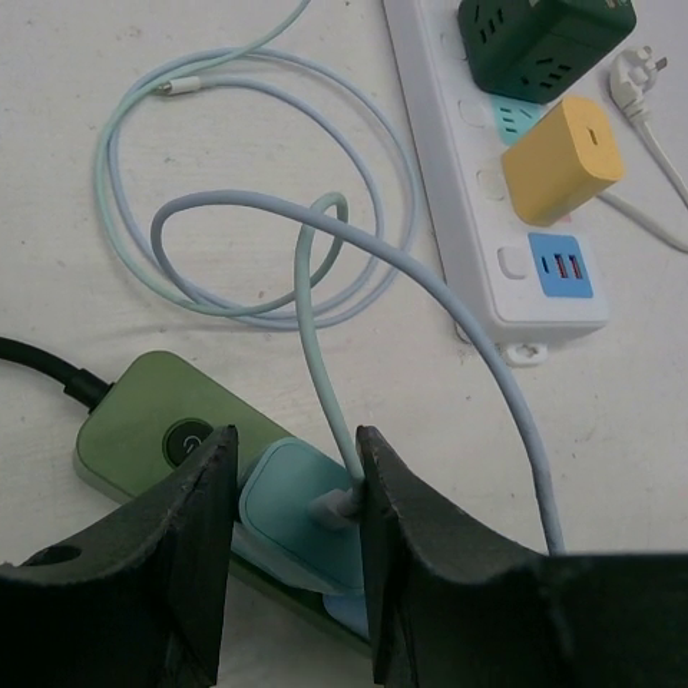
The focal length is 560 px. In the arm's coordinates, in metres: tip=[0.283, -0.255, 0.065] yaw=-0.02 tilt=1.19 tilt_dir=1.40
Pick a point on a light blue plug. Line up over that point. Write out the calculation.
Light blue plug: at (295, 523)
Going straight down, the gripper lands at: (300, 441)
Offset right in the image ≈ -0.002 m
Offset up in the image ≈ -0.021 m
Image right, in the arm's axes = (cos(yaw), sin(yaw)) = (cos(-0.02), sin(-0.02)) = (1.000, -0.020)
Image up, in the arm's axes = (-sin(yaw), cos(yaw)) = (0.020, 1.000)
Move = offset right * image right + offset up * image up = -0.002 * (1.000, -0.020) + (-0.021) * (0.020, 1.000) = (-0.002, -0.021) m
Goal = tip + move = (0.283, -0.255) + (-0.002, -0.021) = (0.281, -0.276) m
Distance to move = sqrt((-0.002)^2 + (-0.021)^2) = 0.021 m
Lined up before moving (within 0.02 m)? 0.021 >= 0.02, so no
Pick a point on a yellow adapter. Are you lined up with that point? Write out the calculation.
Yellow adapter: at (564, 158)
Going straight down, the gripper lands at: (300, 441)
Offset right in the image ≈ 0.121 m
Offset up in the image ≈ 0.130 m
Image right, in the arm's axes = (cos(yaw), sin(yaw)) = (cos(-0.02), sin(-0.02)) = (1.000, -0.020)
Image up, in the arm's axes = (-sin(yaw), cos(yaw)) = (0.020, 1.000)
Move = offset right * image right + offset up * image up = 0.121 * (1.000, -0.020) + 0.130 * (0.020, 1.000) = (0.124, 0.128) m
Goal = tip + move = (0.283, -0.255) + (0.124, 0.128) = (0.407, -0.127) m
Distance to move = sqrt(0.124^2 + 0.128^2) = 0.178 m
Lined up (within 0.02 m)? 0.178 >= 0.02, so no
